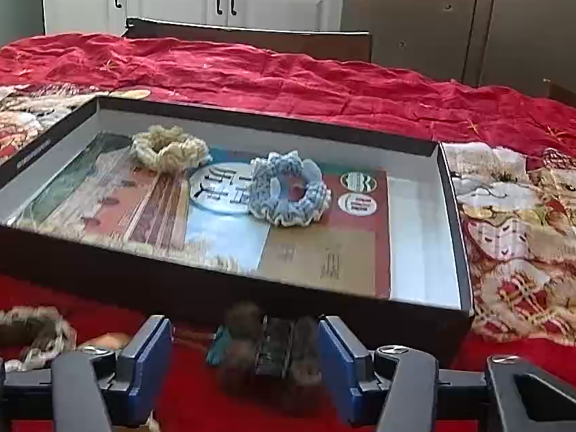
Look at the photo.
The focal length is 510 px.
Operator: On the image's horizontal axis, does the light blue scrunchie fall left or right of the box at (76, 218)?
Robot: right
Operator: With an aperture of 30 mm, is the gripper too narrow for the light blue scrunchie? (yes/no)
Robot: yes
